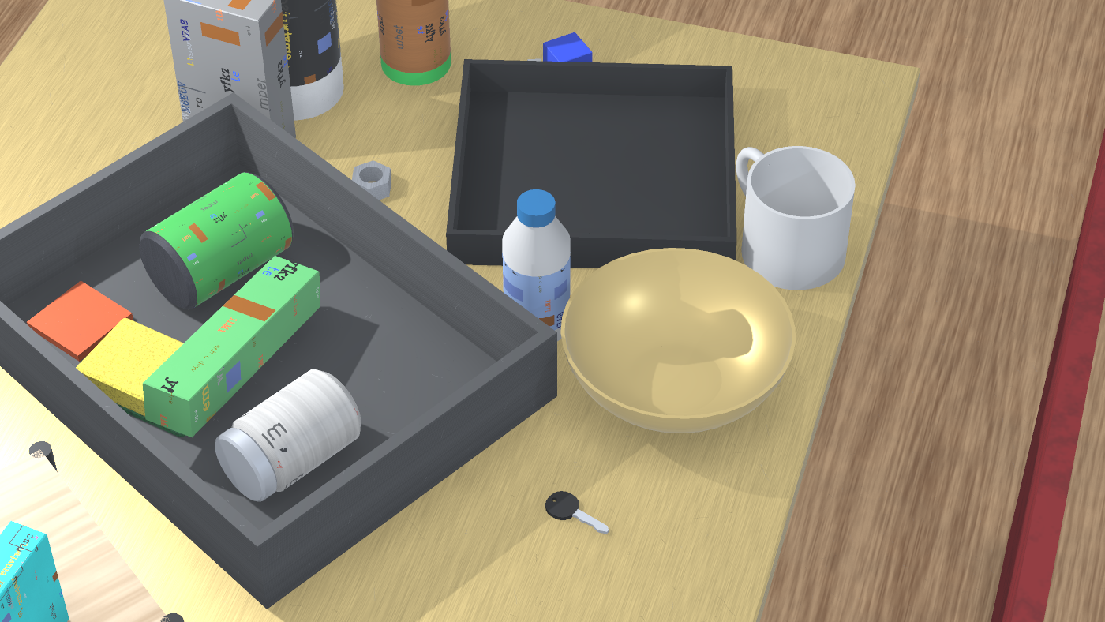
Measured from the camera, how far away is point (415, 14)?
2.01 metres

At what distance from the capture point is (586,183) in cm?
197.1

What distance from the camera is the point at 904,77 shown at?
207.4cm

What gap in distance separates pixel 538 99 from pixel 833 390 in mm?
784

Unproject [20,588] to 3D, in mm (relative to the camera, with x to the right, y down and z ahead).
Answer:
(-327, 170, 1379)

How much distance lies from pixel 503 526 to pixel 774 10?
163.2 centimetres

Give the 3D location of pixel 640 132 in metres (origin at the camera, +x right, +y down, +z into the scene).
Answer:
(0.079, -0.161, 2.018)

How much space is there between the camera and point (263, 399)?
1796 millimetres

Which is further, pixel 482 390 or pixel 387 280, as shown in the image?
pixel 387 280

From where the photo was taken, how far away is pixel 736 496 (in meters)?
1.73

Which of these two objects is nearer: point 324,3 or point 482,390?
point 482,390

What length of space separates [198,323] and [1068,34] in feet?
5.56

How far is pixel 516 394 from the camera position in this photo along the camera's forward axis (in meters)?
1.75

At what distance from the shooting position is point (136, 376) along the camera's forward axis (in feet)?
5.82

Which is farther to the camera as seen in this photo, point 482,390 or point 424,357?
point 424,357

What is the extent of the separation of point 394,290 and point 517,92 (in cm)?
27.2

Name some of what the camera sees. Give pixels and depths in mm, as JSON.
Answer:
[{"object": "bowl", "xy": [677, 339], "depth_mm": 1839}, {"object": "nut", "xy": [373, 174], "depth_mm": 1972}]

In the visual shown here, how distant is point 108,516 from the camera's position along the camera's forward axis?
1717 mm
